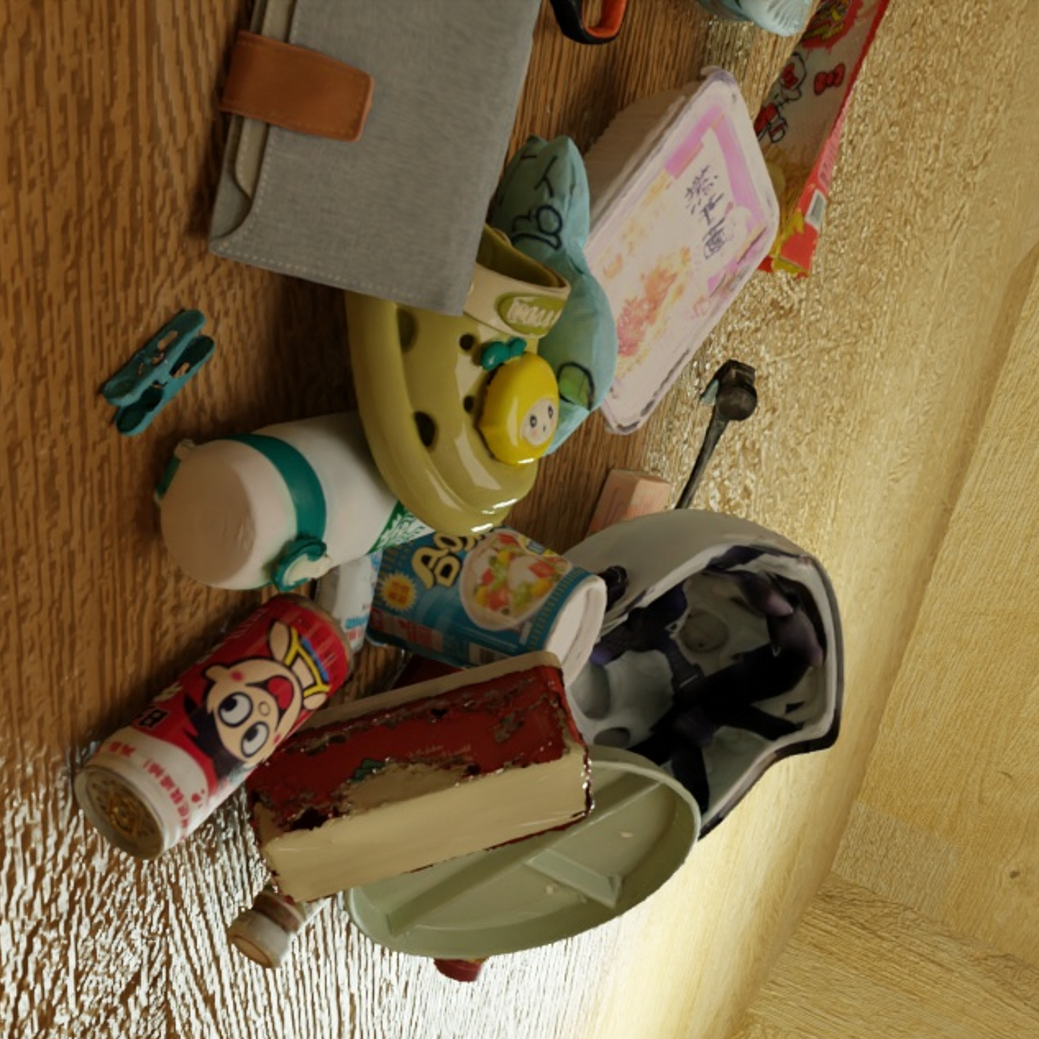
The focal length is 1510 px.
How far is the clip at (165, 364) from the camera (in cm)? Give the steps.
Opposite edges: (205, 322), (114, 414)
Actual span ~ 4.9 cm
Span in the image = sqrt((205 - 114)**2 + (414 - 322)**2) = 129 px
Depth = focal length * actual span / span in the image = 1510 * 4.9 / 129 = 57.4 cm
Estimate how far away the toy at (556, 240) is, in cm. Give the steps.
Opposite edges: (526, 140), (581, 425)
Actual span ~ 13.7 cm
Span in the image = sqrt((581 - 526)**2 + (425 - 140)**2) = 290 px
Depth = focal length * actual span / span in the image = 1510 * 13.7 / 290 = 71.3 cm
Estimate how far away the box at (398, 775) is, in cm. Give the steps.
Opposite edges: (255, 836), (582, 739)
Actual span ~ 17.1 cm
Span in the image = sqrt((582 - 255)**2 + (836 - 739)**2) = 341 px
Depth = focal length * actual span / span in the image = 1510 * 17.1 / 341 = 75.7 cm
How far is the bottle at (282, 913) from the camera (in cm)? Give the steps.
Opposite edges: (440, 662), (246, 958)
Actual span ~ 19.6 cm
Span in the image = sqrt((440 - 246)**2 + (958 - 662)**2) = 354 px
Depth = focal length * actual span / span in the image = 1510 * 19.6 / 354 = 83.6 cm
